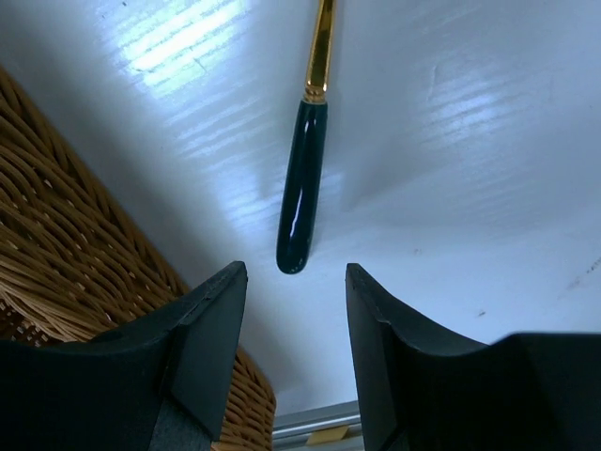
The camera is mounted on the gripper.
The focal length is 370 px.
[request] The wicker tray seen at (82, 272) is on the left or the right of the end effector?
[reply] Looks like left.
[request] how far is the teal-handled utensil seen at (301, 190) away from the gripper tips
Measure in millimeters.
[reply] Around 33 millimeters to the teal-handled utensil seen at (301, 190).
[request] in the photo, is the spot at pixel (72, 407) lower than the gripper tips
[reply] Yes.
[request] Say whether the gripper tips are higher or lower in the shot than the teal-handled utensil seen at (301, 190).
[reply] In the shot, the gripper tips appear lower than the teal-handled utensil seen at (301, 190).
